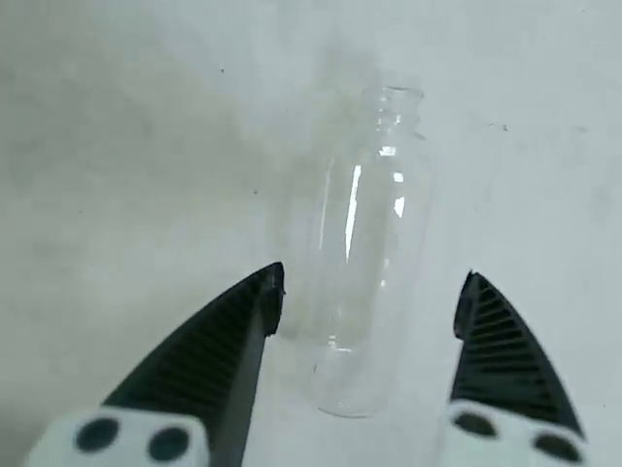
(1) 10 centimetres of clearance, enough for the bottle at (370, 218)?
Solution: Yes
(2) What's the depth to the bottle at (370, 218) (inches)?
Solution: 6.7 inches
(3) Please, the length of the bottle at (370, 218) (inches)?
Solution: 5.5 inches
